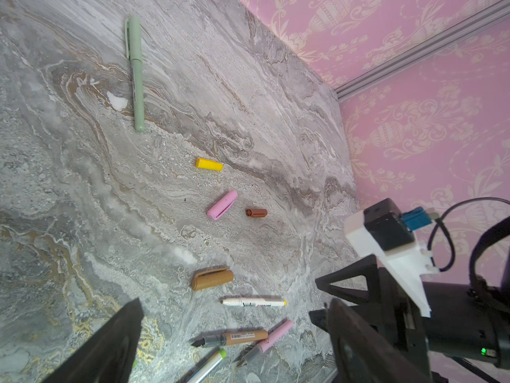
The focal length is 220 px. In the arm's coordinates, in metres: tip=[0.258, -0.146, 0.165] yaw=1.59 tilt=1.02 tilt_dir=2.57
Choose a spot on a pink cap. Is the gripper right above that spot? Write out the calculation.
Pink cap: at (219, 209)
Going straight down, the gripper lands at: (121, 287)
Gap right in the picture ≈ 0.106 m
Gap up in the picture ≈ 0.084 m
Picture right, in the arm's axes = (cos(yaw), sin(yaw)) = (cos(1.59), sin(1.59)) = (-0.019, 1.000)
Picture up, in the arm's axes = (-sin(yaw), cos(yaw)) = (-1.000, -0.019)
Move = gap right · picture right + gap up · picture up = 0.106 · (-0.019, 1.000) + 0.084 · (-1.000, -0.019) = (-0.086, 0.104) m
Goal = tip + move = (0.258, -0.146) + (-0.086, 0.104) = (0.172, -0.042) m
Distance to move = √((-0.086)² + 0.104²) = 0.135 m
Lined up (within 0.02 m)? 0.135 ≥ 0.02, so no
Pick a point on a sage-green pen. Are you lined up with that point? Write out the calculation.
Sage-green pen: at (132, 23)
Going straight down, the gripper lands at: (121, 287)
Gap right in the picture ≈ -0.034 m (as if seen from straight overhead; perspective puts the point's pixel right of the landing spot)
Gap up in the picture ≈ 0.277 m
Picture right, in the arm's axes = (cos(yaw), sin(yaw)) = (cos(1.59), sin(1.59)) = (-0.019, 1.000)
Picture up, in the arm's axes = (-sin(yaw), cos(yaw)) = (-1.000, -0.019)
Move = gap right · picture right + gap up · picture up = -0.034 · (-0.019, 1.000) + 0.277 · (-1.000, -0.019) = (-0.276, -0.039) m
Goal = tip + move = (0.258, -0.146) + (-0.276, -0.039) = (-0.018, -0.185) m
Distance to move = √((-0.276)² + (-0.039)²) = 0.279 m
Lined up (within 0.02 m)? 0.279 ≥ 0.02, so no
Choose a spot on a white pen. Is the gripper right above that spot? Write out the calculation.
White pen: at (229, 301)
Going straight down, the gripper lands at: (121, 287)
Gap right in the picture ≈ 0.131 m
Gap up in the picture ≈ -0.023 m
Picture right, in the arm's axes = (cos(yaw), sin(yaw)) = (cos(1.59), sin(1.59)) = (-0.019, 1.000)
Picture up, in the arm's axes = (-sin(yaw), cos(yaw)) = (-1.000, -0.019)
Move = gap right · picture right + gap up · picture up = 0.131 · (-0.019, 1.000) + (-0.023) · (-1.000, -0.019) = (0.021, 0.131) m
Goal = tip + move = (0.258, -0.146) + (0.021, 0.131) = (0.279, -0.015) m
Distance to move = √(0.021² + 0.131²) = 0.133 m
Lined up (within 0.02 m)? 0.133 ≥ 0.02, so no
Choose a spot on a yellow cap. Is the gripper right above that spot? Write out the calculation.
Yellow cap: at (206, 164)
Going straight down, the gripper lands at: (121, 287)
Gap right in the picture ≈ 0.082 m
Gap up in the picture ≈ 0.138 m
Picture right, in the arm's axes = (cos(yaw), sin(yaw)) = (cos(1.59), sin(1.59)) = (-0.019, 1.000)
Picture up, in the arm's axes = (-sin(yaw), cos(yaw)) = (-1.000, -0.019)
Move = gap right · picture right + gap up · picture up = 0.082 · (-0.019, 1.000) + 0.138 · (-1.000, -0.019) = (-0.140, 0.079) m
Goal = tip + move = (0.258, -0.146) + (-0.140, 0.079) = (0.118, -0.067) m
Distance to move = √((-0.140)² + 0.079²) = 0.161 m
Lined up (within 0.02 m)? 0.161 ≥ 0.02, so no
